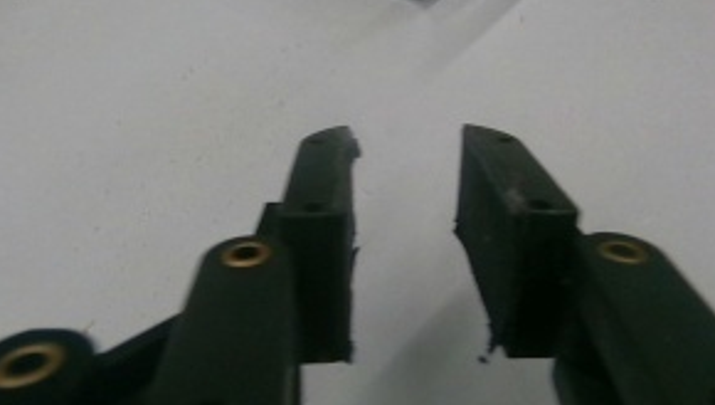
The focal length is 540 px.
Is the spot at (287, 166) less than 10 inches away from where the picture was taken? Reply YES or NO.
Answer: YES
Camera distance of the spot at (713, 161)?
Answer: Approx. 5.0 inches
Distance of the spot at (228, 45) from the lens?
Answer: Approx. 8.2 inches
am i right that the spot at (255, 193) is further from camera than the spot at (94, 164)
Reply YES or NO.
Answer: NO
